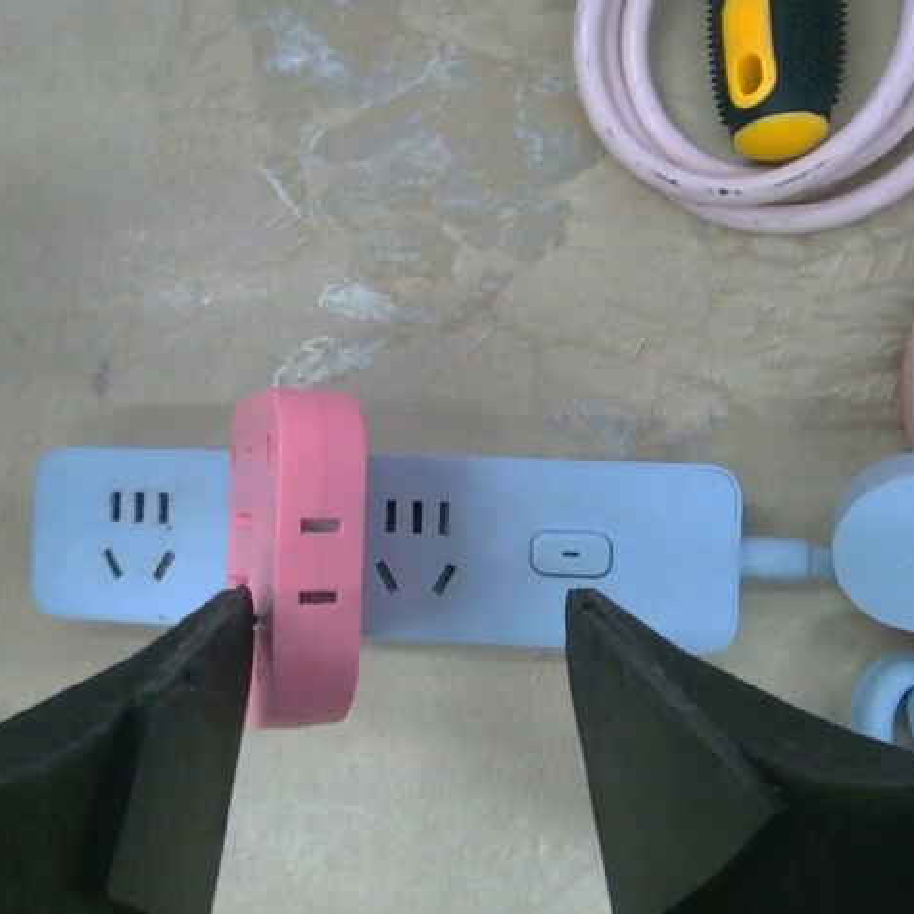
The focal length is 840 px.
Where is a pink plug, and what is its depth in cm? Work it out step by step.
Position in the image: (298, 557)
Opposite edges: (293, 727), (300, 391)
Size in pixels = √((300 − 293)² + (727 − 391)²) = 336 px
True size ≈ 6.1 cm
Depth = focal length × true size / size in pixels = 840 × 6.1 / 336 = 15.2 cm
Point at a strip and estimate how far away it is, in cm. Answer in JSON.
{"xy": [552, 557], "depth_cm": 19.2}
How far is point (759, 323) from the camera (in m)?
0.213
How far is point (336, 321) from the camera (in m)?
0.229
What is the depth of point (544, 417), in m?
0.220
